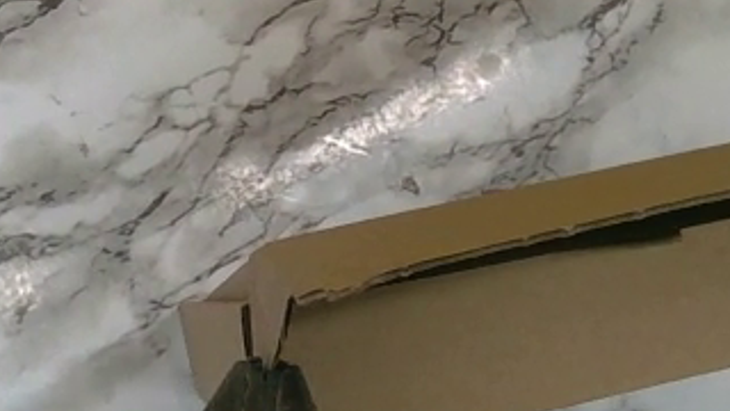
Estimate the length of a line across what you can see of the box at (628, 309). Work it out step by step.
Real size ≈ 4.4 cm
Opposite edges: (598, 172), (645, 386)
Apparent size = √((645 − 598)² + (386 − 172)²) = 219 px
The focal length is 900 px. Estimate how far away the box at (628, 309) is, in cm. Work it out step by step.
Depth = focal length × real size ÷ apparent size = 900 × 4.4 ÷ 219 = 18.1 cm
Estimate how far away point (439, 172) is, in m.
0.305
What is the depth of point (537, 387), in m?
0.172
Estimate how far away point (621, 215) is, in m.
0.171
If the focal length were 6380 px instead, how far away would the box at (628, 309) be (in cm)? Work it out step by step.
Depth = focal length × real size ÷ apparent size = 6380 × 4.4 ÷ 219 = 128.2 cm
